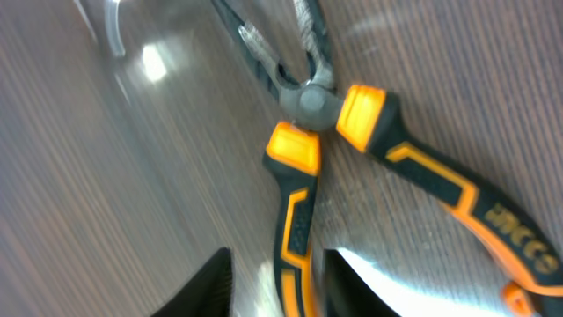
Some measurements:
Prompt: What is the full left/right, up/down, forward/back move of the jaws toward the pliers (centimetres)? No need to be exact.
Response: 3 centimeters right, then 5 centimeters up, then 1 centimeter forward

